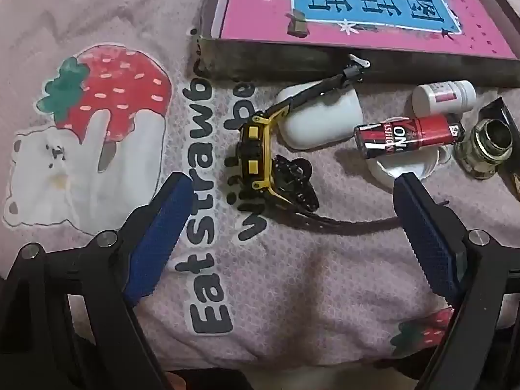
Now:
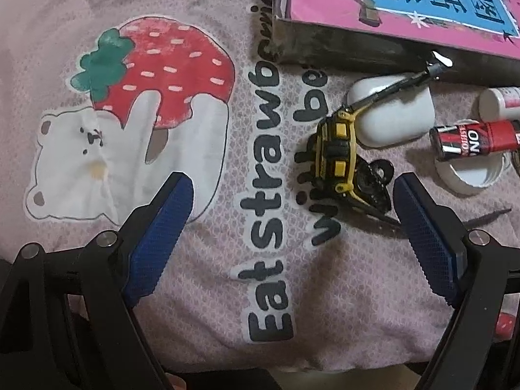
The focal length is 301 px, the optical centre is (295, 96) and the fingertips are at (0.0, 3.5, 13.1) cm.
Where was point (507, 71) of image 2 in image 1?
[442, 67]
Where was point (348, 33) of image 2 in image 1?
[274, 46]
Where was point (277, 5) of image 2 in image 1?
[205, 26]
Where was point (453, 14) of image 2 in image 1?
[386, 18]
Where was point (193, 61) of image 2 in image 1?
[138, 81]
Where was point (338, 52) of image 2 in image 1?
[264, 64]
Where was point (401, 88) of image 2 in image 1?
[322, 92]
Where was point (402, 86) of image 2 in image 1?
[322, 90]
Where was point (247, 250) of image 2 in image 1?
[184, 246]
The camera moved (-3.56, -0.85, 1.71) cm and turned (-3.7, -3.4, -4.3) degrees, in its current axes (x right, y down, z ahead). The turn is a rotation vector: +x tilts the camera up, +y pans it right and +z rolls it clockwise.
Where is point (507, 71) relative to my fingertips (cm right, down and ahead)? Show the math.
Same point in image 1: (442, 67)
Lens distortion: too large to triangulate
Depth by eye ≈ 18.4 cm
Right of the camera ≈ 15.9 cm
Down from the camera ≈ -1.8 cm
From the fingertips = (right, down, depth) - fingertips = (15.9, -1.8, 18.4) - (0.0, 3.5, 13.1) = (15.9, -5.3, 5.3) cm
Between the fingers? no
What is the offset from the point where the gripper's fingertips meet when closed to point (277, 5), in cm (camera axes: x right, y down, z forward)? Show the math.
Same point in image 1: (205, 26)
Lens distortion: too large to triangulate
Depth by eye ≈ 17.9 cm
Right of the camera ≈ -1.1 cm
Down from the camera ≈ -5.6 cm
From the fingertips = (right, down, depth) - fingertips = (-1.1, -5.6, 17.9) - (0.0, 3.5, 13.1) = (-1.1, -9.1, 4.8) cm
Between the fingers? no
